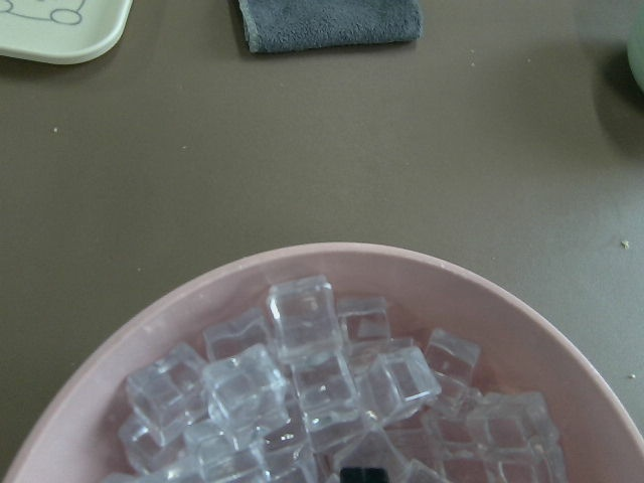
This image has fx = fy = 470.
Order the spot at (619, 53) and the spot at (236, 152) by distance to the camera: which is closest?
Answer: spot at (236, 152)
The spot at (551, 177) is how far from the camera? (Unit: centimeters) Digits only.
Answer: 30.8
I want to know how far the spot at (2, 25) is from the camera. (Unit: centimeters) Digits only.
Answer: 28.1
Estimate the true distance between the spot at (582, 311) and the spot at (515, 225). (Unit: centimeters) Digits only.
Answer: 6.3
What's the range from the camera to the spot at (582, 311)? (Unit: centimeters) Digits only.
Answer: 27.6
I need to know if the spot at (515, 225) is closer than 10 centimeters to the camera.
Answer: No.
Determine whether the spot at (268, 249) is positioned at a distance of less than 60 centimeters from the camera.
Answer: Yes.
